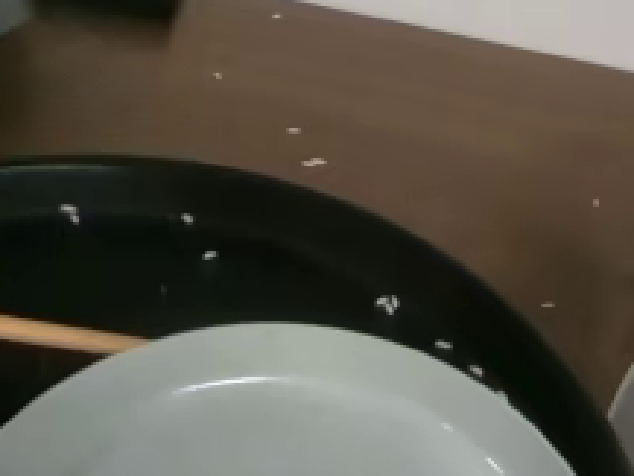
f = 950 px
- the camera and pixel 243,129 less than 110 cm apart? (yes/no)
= yes
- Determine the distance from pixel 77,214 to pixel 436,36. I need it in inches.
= 11.8
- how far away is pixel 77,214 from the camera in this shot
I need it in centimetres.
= 41.8
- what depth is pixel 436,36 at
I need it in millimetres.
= 621
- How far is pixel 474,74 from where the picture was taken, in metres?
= 0.574
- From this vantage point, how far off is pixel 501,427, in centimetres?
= 30.2
